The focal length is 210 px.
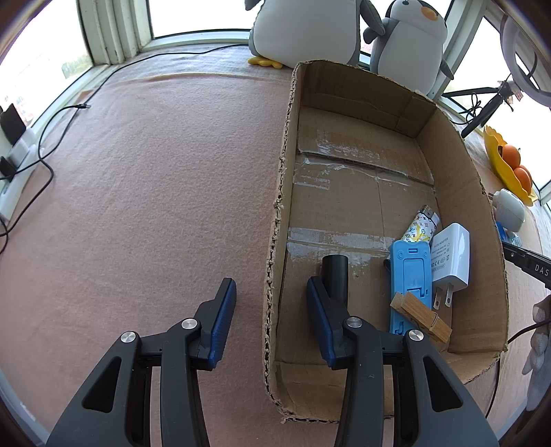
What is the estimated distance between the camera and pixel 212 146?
0.17 m

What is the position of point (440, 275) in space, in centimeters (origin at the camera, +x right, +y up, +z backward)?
(11.7, -3.2, -10.8)

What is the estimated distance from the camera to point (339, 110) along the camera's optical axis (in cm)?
20.1

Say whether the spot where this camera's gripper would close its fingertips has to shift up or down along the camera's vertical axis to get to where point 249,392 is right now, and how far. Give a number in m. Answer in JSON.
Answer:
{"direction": "down", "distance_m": 0.067}

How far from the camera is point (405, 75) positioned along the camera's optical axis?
228 mm

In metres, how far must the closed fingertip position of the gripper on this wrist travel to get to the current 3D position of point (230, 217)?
0.06

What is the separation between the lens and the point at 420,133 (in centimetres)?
19.3

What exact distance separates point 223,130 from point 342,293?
0.564ft

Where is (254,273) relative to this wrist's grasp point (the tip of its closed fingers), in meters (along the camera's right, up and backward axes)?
(-0.010, 0.006, -0.003)

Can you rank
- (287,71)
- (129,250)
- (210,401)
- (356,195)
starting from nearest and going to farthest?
(210,401) → (129,250) → (356,195) → (287,71)

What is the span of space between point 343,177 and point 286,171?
9.0 centimetres

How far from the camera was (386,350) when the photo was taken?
0.06m

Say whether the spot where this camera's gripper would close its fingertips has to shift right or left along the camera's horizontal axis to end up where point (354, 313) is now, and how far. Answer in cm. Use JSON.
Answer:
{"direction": "right", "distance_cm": 5.4}

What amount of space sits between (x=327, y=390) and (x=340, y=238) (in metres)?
0.10

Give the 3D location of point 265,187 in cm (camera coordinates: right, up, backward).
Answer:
(-0.4, 3.2, -16.0)

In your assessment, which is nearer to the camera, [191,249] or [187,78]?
[191,249]

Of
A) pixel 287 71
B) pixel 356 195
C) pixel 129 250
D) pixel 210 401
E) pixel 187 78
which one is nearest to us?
pixel 210 401

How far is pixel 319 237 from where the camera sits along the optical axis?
143 mm

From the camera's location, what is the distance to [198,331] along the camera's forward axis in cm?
7.5

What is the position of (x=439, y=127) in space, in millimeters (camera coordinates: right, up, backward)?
(187, 113, -157)

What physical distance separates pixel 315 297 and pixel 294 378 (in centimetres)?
5.6

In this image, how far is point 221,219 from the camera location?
0.481ft

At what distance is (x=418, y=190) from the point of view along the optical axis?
171 millimetres

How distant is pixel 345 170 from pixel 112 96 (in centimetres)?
36.0

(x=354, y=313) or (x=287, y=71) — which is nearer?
(x=354, y=313)

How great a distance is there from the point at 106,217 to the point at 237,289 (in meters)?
0.13

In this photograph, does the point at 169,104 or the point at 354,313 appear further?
the point at 169,104
